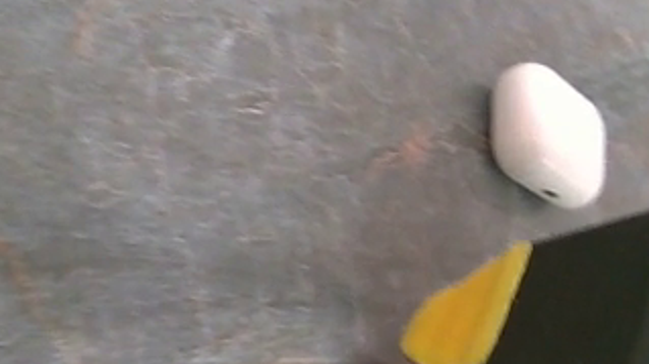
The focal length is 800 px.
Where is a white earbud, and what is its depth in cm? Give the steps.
Position in the image: (548, 131)
Edges: (548, 68), (548, 200)
Span in the image = 200 - 68 = 132 px
True span ~ 4.8 cm
Depth = focal length * true span / span in the image = 800 * 4.8 / 132 = 29.1 cm
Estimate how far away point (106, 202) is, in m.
0.176
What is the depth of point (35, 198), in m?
0.164
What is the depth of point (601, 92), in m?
0.368
